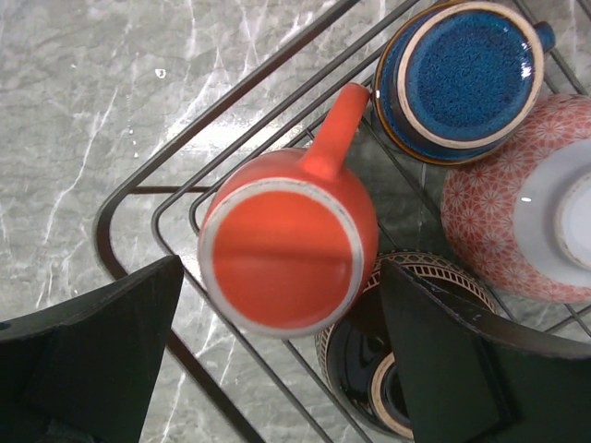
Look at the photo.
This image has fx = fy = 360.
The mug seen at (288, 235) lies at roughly 0.122 meters from the camera.
